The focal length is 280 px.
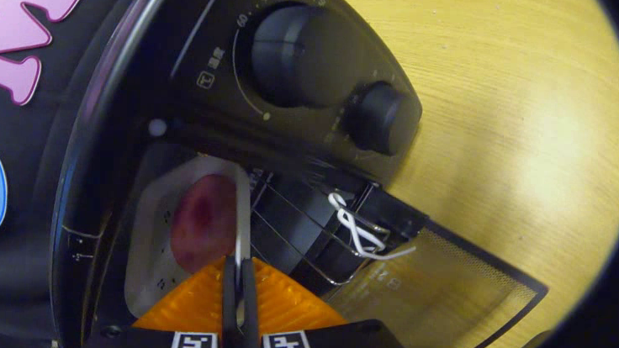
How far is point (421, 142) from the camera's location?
20.0 centimetres

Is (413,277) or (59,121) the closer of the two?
(413,277)

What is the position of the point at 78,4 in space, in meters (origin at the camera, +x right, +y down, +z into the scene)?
(-0.453, -0.404, 0.307)

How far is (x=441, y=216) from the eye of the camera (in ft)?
0.589

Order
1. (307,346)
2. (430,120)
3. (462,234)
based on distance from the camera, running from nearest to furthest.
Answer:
1. (307,346)
2. (462,234)
3. (430,120)

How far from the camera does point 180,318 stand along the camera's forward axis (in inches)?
3.27

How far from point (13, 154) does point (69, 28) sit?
1.134ft

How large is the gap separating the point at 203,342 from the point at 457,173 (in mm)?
185

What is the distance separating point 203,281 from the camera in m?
0.114

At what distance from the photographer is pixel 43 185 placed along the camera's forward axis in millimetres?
398

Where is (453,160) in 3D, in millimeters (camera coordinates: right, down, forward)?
(106, -8, 181)

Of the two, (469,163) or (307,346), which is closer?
(307,346)

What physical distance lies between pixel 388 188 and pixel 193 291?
0.526ft

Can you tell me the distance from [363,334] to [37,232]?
746mm

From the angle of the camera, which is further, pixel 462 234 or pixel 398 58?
pixel 398 58

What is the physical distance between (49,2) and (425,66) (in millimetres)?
684

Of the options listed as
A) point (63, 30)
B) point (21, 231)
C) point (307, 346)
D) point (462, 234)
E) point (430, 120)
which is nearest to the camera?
point (307, 346)

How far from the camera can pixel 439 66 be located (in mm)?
195

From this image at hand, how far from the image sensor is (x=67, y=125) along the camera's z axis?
404mm

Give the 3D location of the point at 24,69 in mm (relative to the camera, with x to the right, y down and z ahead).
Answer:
(-556, -234, 284)

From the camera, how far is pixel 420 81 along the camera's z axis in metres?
0.206

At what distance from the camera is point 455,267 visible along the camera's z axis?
0.533ft

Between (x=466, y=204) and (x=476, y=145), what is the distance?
4.6cm
